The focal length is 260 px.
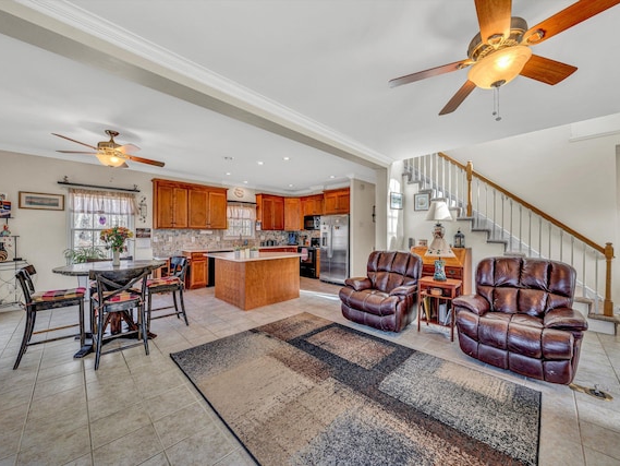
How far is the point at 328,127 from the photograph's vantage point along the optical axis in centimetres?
341

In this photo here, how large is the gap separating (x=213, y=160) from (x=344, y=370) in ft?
14.4

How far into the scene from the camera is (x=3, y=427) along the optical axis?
5.96 ft

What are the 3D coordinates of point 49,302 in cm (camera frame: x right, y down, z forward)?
(-257, 69, 267)

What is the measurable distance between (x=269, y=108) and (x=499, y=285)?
3228 millimetres

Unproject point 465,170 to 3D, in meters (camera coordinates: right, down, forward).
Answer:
(3.05, -1.21, 4.99)

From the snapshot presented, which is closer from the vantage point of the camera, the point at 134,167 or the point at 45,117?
the point at 45,117

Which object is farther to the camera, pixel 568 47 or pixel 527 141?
pixel 527 141

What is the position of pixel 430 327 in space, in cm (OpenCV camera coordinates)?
(167, 130, 353)

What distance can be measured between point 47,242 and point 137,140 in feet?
8.56

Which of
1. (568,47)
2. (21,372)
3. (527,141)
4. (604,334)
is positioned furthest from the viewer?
(527,141)

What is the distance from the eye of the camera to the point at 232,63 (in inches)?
85.4

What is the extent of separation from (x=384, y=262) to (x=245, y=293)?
2287mm

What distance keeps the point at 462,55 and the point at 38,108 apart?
4.40 meters

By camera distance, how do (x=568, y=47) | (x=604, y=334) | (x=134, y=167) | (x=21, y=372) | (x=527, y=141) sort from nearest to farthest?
(x=568, y=47) → (x=21, y=372) → (x=604, y=334) → (x=527, y=141) → (x=134, y=167)

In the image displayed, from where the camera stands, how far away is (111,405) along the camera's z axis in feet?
6.66

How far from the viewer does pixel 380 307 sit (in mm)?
3242

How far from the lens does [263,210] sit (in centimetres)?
787

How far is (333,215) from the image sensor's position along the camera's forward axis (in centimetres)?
681

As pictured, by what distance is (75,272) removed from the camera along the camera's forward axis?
8.67 ft

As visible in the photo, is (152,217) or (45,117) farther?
(152,217)

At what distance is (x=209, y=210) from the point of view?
666 cm

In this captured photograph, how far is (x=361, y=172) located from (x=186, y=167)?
3.85 m
